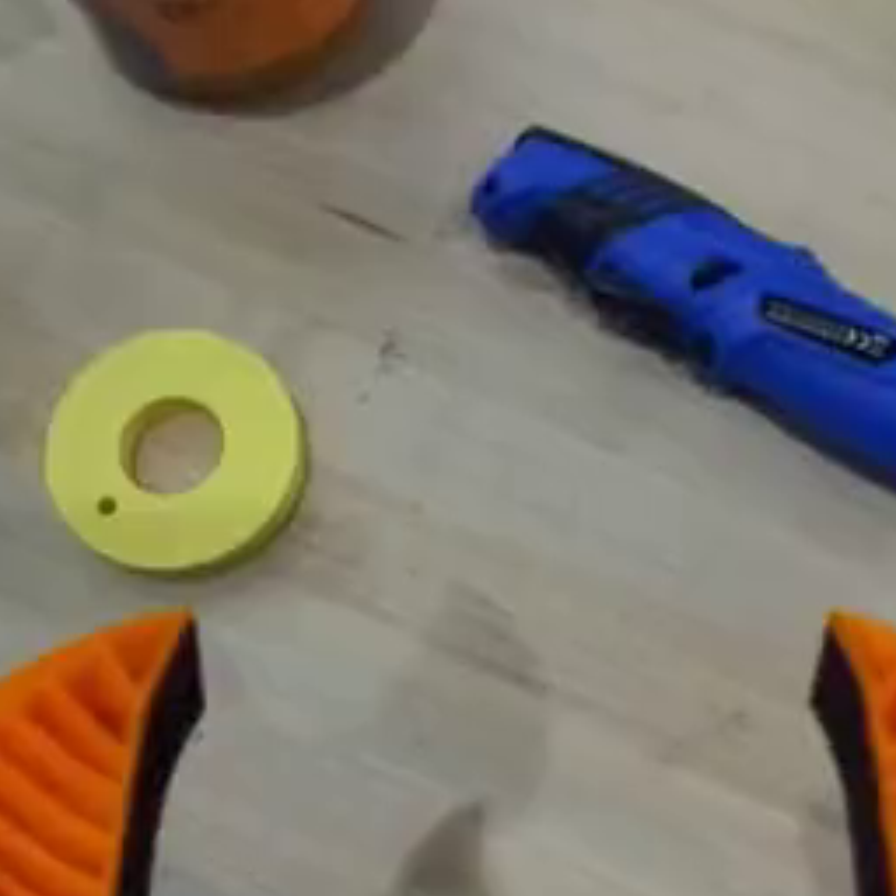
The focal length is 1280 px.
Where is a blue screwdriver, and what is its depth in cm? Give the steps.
Pixel: (705, 288)
Edge pixels: (745, 398), (822, 268)
Span in the image = sqrt((822 - 745)^2 + (398 - 268)^2) = 151 px
Actual span: about 5.0 cm
Depth = focal length * actual span / span in the image = 1280 * 5.0 / 151 = 42.4 cm
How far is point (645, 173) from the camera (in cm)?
45.2
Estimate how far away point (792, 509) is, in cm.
45.1
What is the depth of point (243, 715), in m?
0.438
